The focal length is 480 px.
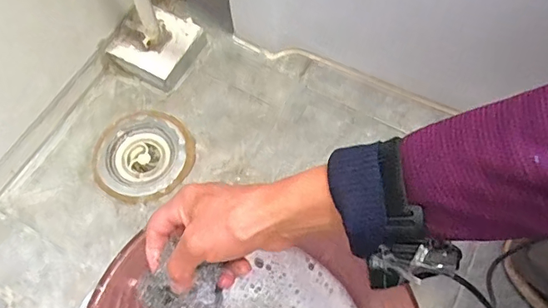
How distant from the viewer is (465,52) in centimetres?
61.1

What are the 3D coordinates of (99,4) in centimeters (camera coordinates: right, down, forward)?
(-23.7, -20.3, 64.5)

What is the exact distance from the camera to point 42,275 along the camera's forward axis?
574 mm

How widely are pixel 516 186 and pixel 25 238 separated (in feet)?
1.82

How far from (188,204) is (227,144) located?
262mm

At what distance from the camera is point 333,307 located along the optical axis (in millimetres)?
540

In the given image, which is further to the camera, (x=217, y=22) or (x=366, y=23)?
(x=217, y=22)

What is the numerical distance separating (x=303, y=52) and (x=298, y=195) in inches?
16.14

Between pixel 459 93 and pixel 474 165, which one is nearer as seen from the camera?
pixel 474 165

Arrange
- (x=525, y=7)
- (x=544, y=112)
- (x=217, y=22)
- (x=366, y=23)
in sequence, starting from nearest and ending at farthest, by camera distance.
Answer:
(x=544, y=112)
(x=525, y=7)
(x=366, y=23)
(x=217, y=22)

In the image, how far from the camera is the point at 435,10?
23.10 inches

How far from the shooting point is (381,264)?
0.37 meters

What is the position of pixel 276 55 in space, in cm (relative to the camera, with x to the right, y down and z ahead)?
(0.4, -14.8, 71.4)

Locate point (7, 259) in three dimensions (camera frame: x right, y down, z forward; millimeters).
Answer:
(-327, 129, 582)

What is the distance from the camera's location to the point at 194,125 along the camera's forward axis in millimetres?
666

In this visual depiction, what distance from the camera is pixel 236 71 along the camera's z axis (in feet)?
2.32

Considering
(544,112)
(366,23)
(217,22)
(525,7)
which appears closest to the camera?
(544,112)

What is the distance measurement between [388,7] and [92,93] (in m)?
0.43

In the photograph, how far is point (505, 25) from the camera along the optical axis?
21.67 inches

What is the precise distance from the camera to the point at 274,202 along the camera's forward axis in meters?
0.36

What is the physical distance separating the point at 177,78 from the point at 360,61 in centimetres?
26.7

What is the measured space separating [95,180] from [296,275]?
291 mm

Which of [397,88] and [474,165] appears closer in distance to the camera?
[474,165]
